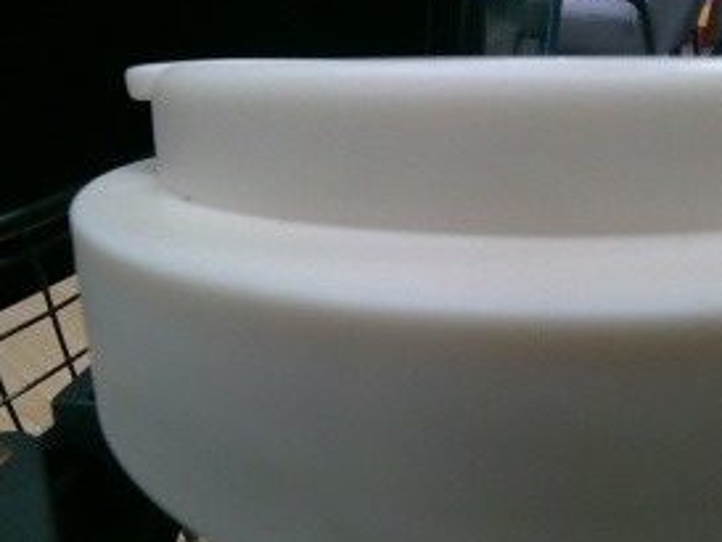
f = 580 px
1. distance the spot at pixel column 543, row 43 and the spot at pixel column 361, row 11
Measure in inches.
The distance is about 27.9 inches.
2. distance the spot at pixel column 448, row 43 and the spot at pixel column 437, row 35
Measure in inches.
The distance is about 1.1 inches.
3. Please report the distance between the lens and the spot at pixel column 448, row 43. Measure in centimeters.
119.5 centimeters from the camera.
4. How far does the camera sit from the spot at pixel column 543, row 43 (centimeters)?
165.2 centimeters.
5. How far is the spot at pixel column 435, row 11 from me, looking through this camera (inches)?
I'd say 46.2 inches.
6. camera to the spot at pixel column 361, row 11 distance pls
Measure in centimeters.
The depth is 120.6 centimeters.
